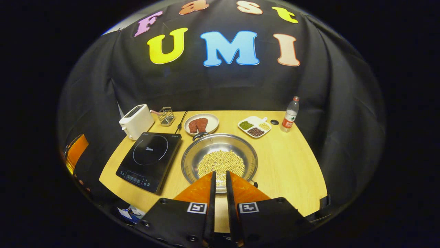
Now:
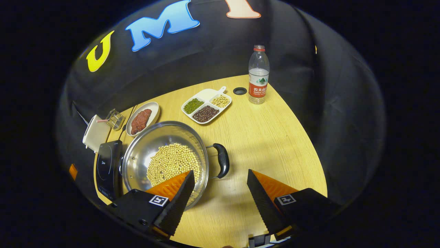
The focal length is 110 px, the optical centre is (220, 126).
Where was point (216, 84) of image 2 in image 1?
[259, 114]
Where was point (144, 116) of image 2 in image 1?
[203, 123]
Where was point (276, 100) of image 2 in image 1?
[296, 132]
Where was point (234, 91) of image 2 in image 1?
[271, 121]
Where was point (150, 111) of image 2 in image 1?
[207, 120]
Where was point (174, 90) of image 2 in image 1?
[225, 109]
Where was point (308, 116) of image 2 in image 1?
[313, 146]
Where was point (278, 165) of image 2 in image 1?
[295, 164]
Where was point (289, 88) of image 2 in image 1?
[304, 123]
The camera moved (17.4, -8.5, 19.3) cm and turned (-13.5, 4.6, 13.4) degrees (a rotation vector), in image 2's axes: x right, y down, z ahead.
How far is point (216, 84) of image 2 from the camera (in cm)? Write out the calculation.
In image 1: (259, 114)
Lens distortion: too large to triangulate
Depth by eye ≈ 49.4 cm
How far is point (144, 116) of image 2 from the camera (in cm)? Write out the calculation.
In image 1: (203, 123)
Lens distortion: too large to triangulate
Depth by eye ≈ 40.9 cm
